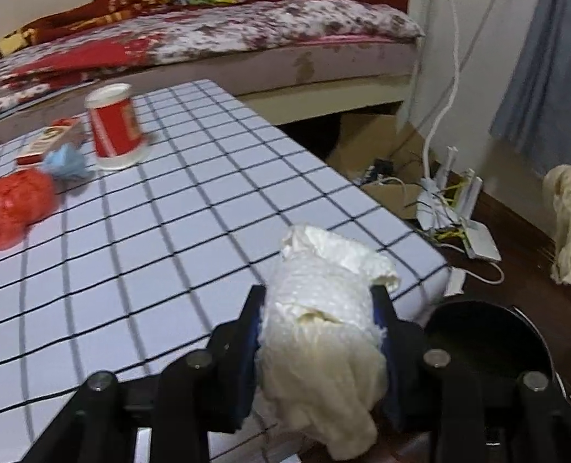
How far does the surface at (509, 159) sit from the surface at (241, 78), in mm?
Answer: Estimated: 779 mm.
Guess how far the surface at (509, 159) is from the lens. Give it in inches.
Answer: I'd say 32.2 in.
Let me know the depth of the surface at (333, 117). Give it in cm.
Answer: It's 108.5 cm away.
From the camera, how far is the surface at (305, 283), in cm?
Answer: The camera is 10.9 cm from the surface at (305, 283).
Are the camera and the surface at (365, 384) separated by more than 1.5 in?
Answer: Yes
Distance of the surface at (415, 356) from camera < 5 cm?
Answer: No
